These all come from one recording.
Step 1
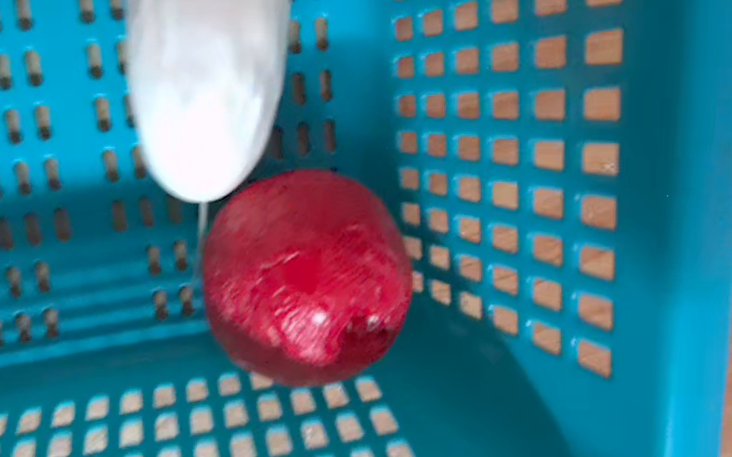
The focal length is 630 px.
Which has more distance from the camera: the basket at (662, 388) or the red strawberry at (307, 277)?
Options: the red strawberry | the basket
the red strawberry
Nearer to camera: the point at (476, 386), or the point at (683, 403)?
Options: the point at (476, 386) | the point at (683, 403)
the point at (683, 403)
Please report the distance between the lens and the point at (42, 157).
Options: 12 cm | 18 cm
18 cm
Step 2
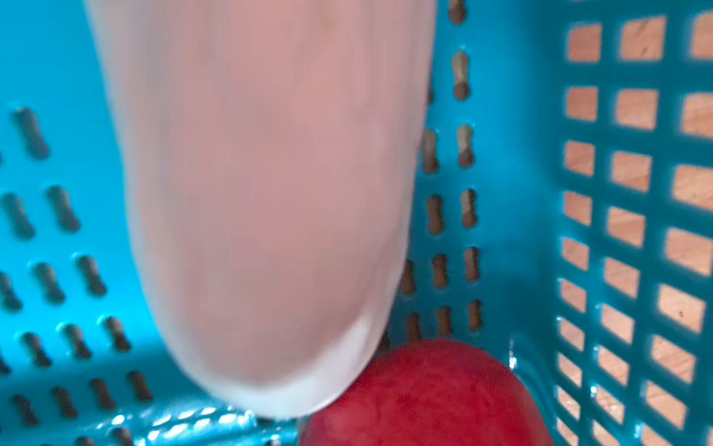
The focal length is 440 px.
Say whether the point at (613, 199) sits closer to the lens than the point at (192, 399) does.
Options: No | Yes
Yes
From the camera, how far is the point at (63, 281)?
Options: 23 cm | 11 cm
11 cm
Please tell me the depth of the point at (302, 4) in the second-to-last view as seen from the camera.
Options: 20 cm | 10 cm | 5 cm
20 cm
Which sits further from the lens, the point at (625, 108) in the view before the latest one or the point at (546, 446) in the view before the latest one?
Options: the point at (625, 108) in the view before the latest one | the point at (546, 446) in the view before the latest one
the point at (546, 446) in the view before the latest one
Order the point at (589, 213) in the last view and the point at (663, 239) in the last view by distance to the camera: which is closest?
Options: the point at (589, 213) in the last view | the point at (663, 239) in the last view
the point at (663, 239) in the last view
